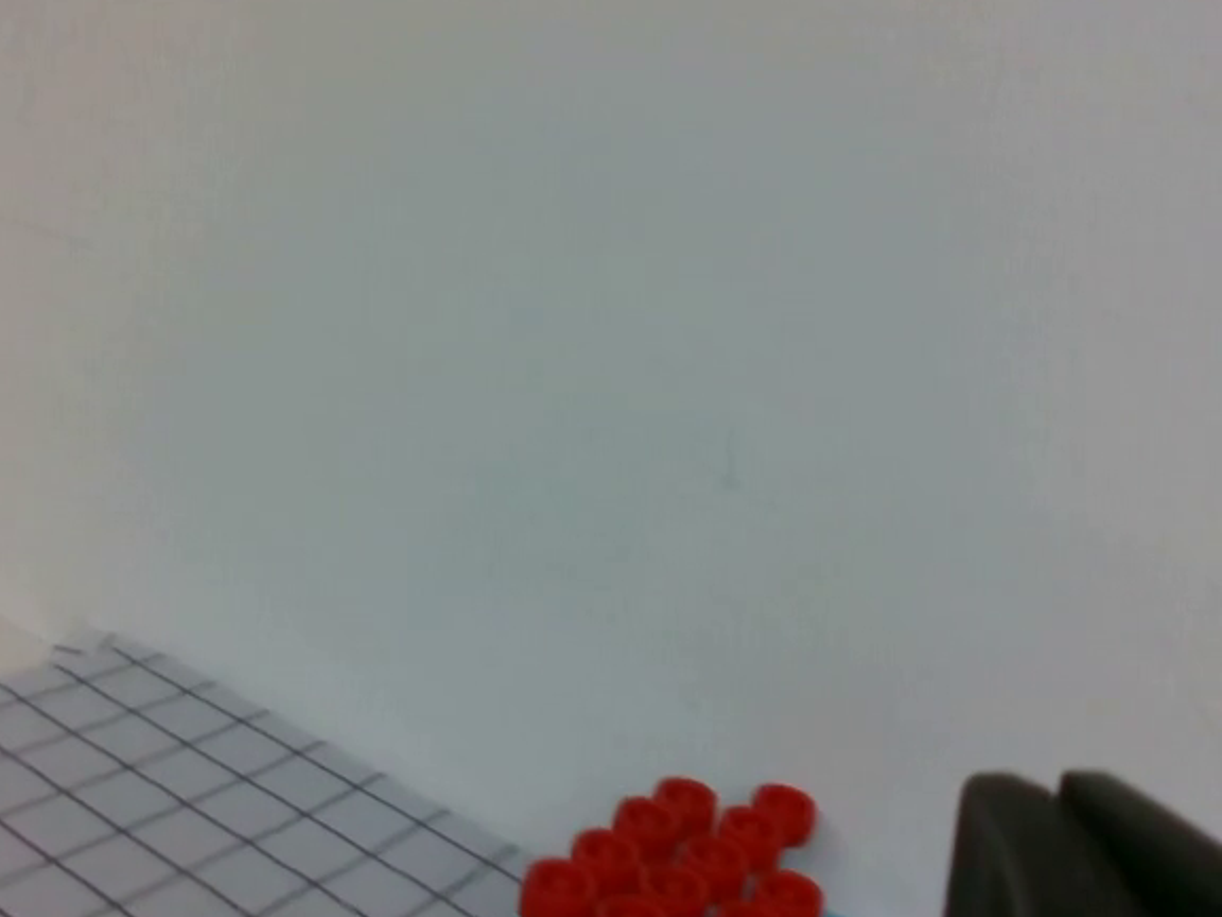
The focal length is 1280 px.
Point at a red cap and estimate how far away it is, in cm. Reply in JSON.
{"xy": [559, 886], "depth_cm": 50.3}
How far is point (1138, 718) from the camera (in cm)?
52.5
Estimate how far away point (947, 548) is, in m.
0.556
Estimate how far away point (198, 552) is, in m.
0.840
